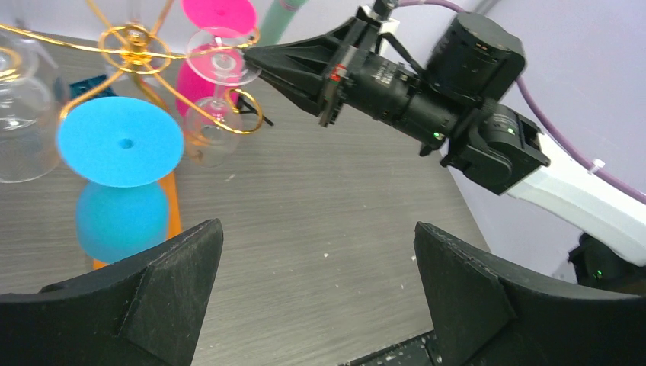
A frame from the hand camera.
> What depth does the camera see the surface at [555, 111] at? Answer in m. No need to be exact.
0.78m
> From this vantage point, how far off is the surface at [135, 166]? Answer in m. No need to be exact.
0.22m
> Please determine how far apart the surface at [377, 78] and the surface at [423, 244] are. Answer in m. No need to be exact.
0.21m
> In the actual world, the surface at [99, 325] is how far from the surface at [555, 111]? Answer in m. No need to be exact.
0.96m
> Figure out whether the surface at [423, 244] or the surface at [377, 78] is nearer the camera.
The surface at [423, 244]
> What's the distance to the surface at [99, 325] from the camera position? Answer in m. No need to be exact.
0.07m
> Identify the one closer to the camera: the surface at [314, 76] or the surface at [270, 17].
The surface at [314, 76]
